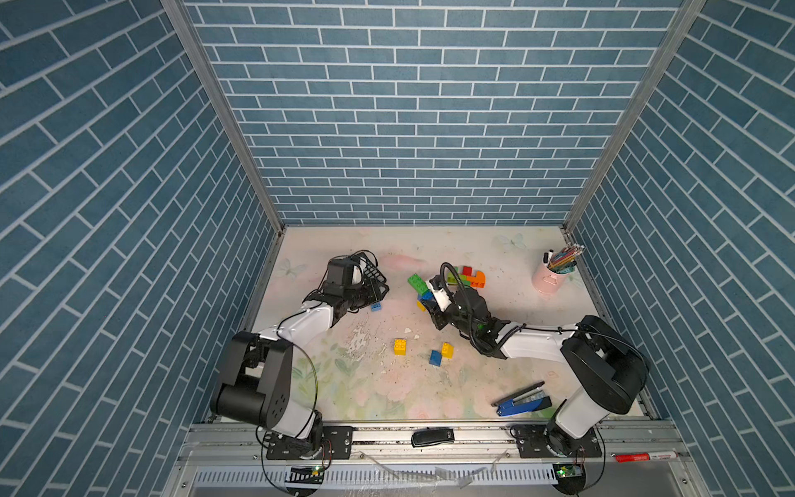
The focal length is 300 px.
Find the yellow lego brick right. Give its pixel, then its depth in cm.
(447, 351), 89.1 cm
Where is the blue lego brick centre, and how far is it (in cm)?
(436, 358), 87.3 cm
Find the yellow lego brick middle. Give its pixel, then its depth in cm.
(399, 348), 87.6 cm
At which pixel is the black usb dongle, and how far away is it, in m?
(437, 435), 0.733 m
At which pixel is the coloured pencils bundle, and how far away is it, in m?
(563, 262), 0.968 m
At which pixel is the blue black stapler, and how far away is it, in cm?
(522, 402), 79.6 cm
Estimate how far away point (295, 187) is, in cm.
112.2
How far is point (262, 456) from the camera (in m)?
0.703
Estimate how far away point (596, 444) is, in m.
0.751
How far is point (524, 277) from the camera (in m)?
1.084
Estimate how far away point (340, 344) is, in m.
0.920
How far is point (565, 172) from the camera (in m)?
1.075
